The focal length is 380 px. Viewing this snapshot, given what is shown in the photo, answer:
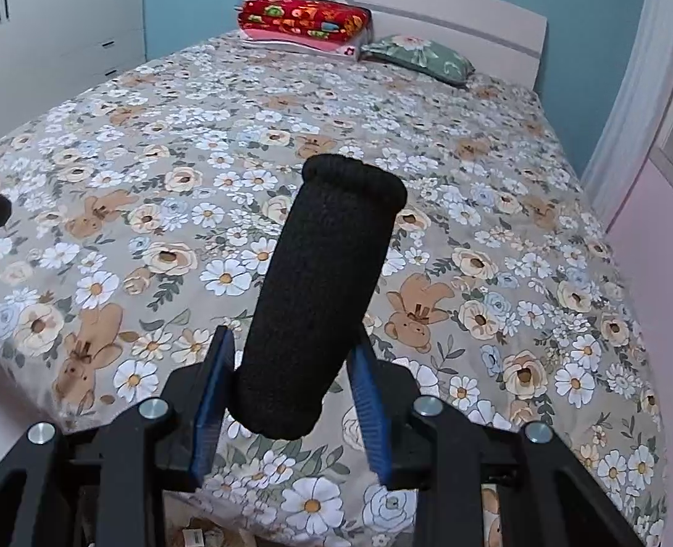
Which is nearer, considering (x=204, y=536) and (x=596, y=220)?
(x=204, y=536)

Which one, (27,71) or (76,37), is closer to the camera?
(27,71)

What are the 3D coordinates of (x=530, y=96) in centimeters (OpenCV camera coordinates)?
(106.8, -90.9, 167.6)

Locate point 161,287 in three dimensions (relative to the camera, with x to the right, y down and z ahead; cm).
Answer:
(-25.9, 2.4, 52.2)

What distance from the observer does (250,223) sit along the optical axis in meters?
0.660

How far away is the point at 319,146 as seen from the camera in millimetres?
908

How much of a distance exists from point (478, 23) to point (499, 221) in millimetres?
1532

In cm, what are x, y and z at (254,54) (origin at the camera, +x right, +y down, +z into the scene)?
(-35.5, -100.5, 150.7)

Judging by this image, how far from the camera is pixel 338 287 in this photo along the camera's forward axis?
0.099 m

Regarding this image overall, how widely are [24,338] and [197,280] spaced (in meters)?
0.291

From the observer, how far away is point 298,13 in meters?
1.473

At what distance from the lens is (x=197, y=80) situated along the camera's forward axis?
3.991 ft

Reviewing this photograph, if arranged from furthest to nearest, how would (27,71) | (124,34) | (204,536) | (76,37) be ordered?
(124,34) > (76,37) > (27,71) > (204,536)

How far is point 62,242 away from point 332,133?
0.731 meters

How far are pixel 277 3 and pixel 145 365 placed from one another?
1799 millimetres

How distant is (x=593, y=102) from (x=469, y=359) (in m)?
2.082

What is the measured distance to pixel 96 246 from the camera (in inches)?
21.84

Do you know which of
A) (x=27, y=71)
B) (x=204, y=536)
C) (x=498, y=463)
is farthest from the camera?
(x=27, y=71)

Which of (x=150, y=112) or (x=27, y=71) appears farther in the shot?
(x=27, y=71)

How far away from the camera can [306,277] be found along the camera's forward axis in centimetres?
9.9

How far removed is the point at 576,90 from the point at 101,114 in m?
2.341

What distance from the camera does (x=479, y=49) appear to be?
1697 millimetres

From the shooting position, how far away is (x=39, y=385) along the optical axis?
1.286 ft
